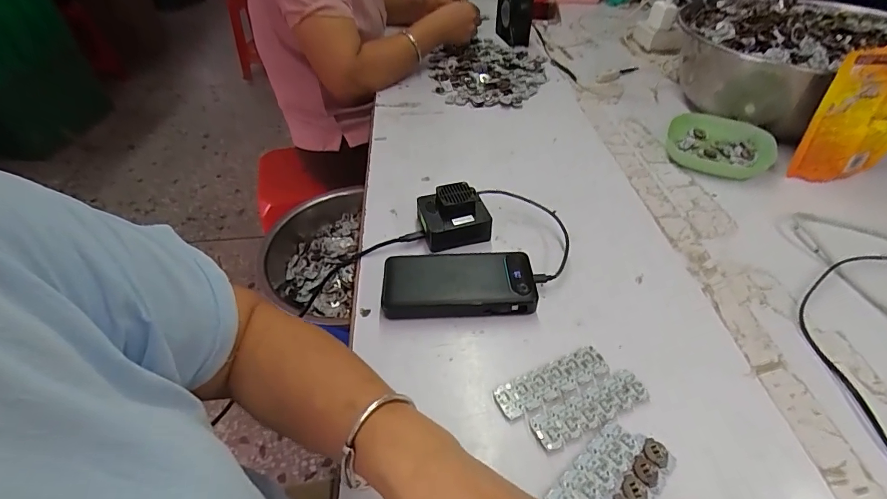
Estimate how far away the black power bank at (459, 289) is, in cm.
45.6
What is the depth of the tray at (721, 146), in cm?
66.2
